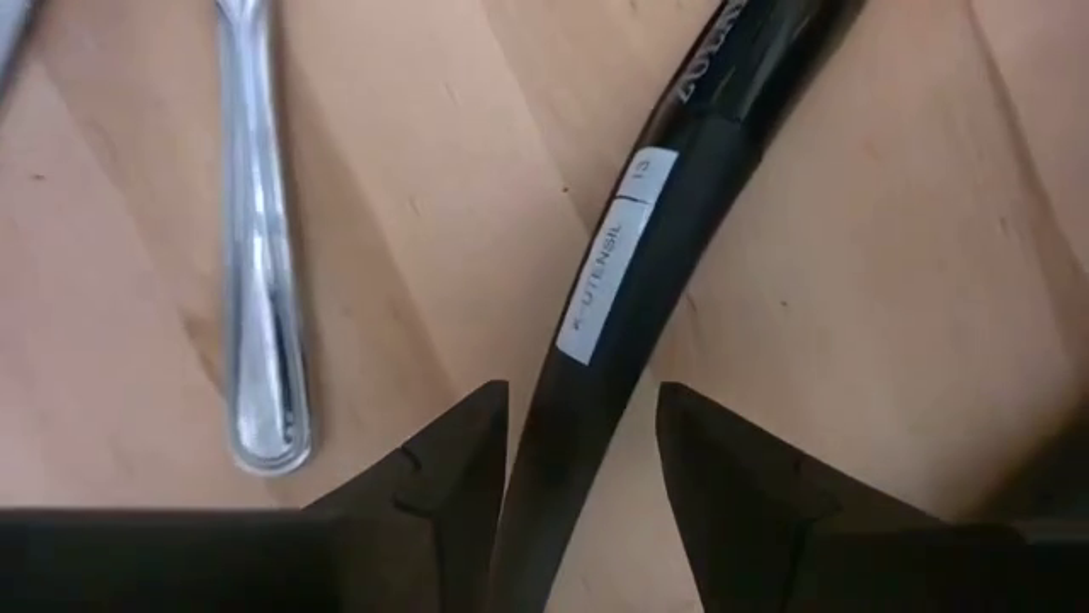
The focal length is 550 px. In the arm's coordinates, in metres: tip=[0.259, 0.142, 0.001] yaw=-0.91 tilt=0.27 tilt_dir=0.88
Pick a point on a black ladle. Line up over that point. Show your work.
Black ladle: at (633, 281)
Where the gripper would land: (592, 403)
Gap right in the picture ≈ 0.007 m
Gap up in the picture ≈ 0.025 m
Picture right, in the arm's axes = (cos(yaw), sin(yaw)) = (cos(-0.91), sin(-0.91)) = (0.614, -0.790)
Picture up, in the arm's axes = (-sin(yaw), cos(yaw)) = (0.790, 0.614)
Move = gap right × picture right + gap up × picture up = 0.007 × (0.614, -0.790) + 0.025 × (0.790, 0.614) = (0.024, 0.010) m
New position = tip + move = (0.259, 0.142) + (0.024, 0.010) = (0.283, 0.152) m
Distance to move = √(0.024² + 0.010²) = 0.026 m
Already lined up (within 0.02 m)? 0.026 ≥ 0.02, so no
